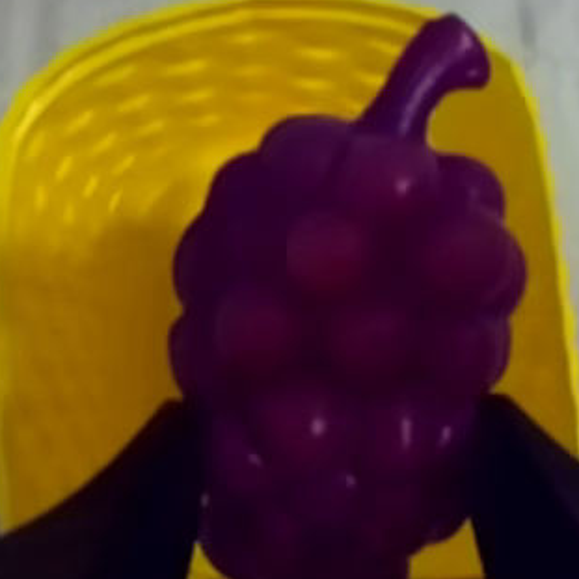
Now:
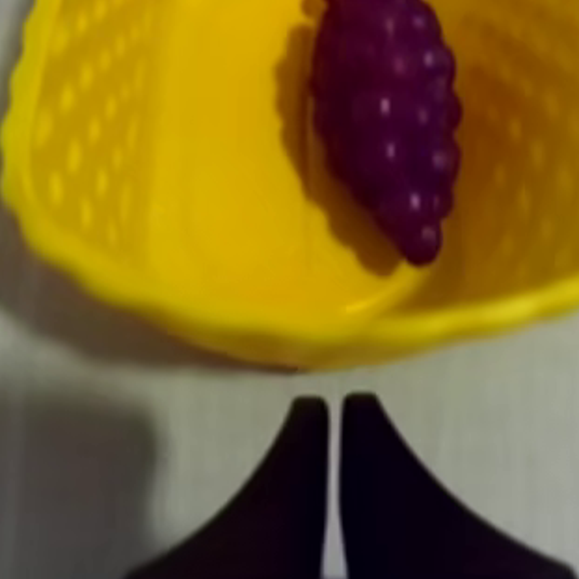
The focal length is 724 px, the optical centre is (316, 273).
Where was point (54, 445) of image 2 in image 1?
out of view
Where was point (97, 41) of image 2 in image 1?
[55, 362]
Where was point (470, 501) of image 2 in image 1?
out of view
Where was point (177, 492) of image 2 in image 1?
out of view
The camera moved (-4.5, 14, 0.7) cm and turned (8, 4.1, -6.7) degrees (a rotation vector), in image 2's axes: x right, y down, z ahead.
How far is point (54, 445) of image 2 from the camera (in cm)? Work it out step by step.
In image 1: out of view, so can't triangulate
Depth by eye ≈ 25.8 cm
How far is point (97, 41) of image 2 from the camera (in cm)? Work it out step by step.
In image 1: (55, 362)
Lens distortion: too large to triangulate
Depth by eye ≈ 24.2 cm
